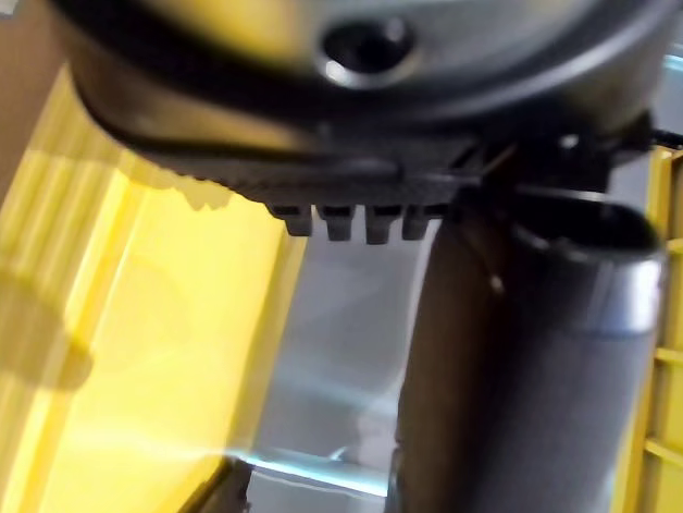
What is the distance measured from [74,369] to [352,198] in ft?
0.495

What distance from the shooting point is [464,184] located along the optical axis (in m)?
0.060

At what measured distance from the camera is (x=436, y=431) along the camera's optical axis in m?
0.061

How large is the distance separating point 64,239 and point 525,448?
0.541 feet

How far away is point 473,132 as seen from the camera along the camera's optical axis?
4.9cm

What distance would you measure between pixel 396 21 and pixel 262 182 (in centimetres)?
3.5

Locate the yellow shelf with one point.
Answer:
[149, 353]

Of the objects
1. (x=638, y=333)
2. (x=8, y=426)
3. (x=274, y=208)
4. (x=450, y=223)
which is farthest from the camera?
(x=8, y=426)

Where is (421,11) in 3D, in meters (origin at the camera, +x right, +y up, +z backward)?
(0.010, 0.030, -0.041)

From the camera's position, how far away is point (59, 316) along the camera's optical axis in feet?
0.429

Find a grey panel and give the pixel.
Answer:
(332, 342)

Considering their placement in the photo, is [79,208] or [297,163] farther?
[79,208]

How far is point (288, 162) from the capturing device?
2.18 inches

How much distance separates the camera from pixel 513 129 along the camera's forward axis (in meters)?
0.049

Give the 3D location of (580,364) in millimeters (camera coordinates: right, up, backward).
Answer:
(33, -15, -43)

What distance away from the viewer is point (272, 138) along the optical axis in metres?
0.051

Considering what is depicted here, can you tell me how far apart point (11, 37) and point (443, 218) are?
18.7cm

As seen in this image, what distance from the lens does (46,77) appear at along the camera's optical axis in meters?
0.136

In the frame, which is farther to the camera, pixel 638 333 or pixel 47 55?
pixel 47 55
